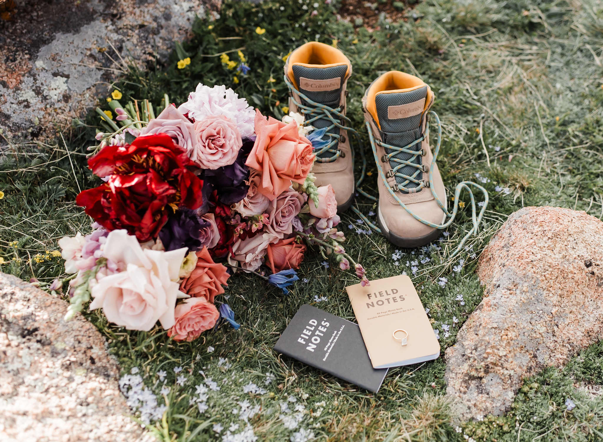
**Question:** How wide is the tan field notes notebook at pixel (x=391, y=317), for grasping purposes (cm)? Just the number.
**Answer:** 9

**Question:** Could a parallel gripper set to 10 cm close around the hiking boot at pixel (x=403, y=158)? Reply YES or NO.
**Answer:** YES

**Question:** I want the one farther from the camera, the hiking boot at pixel (x=403, y=158) or the black field notes notebook at pixel (x=330, y=347).
**Answer:** hiking boot

**Question:** Give me the depth of the teal boot lace at pixel (x=424, y=184). Use cm. Just the number.
**Answer:** 85

**Question:** Where along the depth axis is the bridal bouquet, counting from the camera (cm)? Just the number.
**Answer:** 66

**Question:** Report the longest visible dimension of the hiking boot at pixel (x=403, y=158). Use cm. Just the number.
**Answer:** 27

